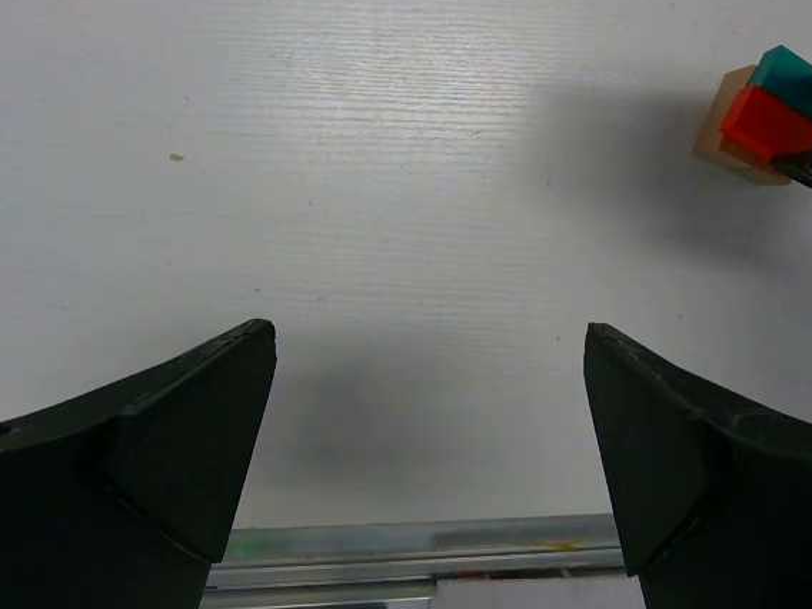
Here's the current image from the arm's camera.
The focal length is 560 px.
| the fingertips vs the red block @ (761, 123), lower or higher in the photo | lower |
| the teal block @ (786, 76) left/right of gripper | right |
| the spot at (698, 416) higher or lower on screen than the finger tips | lower |
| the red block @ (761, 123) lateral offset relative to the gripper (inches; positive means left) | -6.6 |
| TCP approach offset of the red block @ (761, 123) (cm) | 16.4 |
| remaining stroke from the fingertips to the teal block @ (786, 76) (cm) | 18.1 |
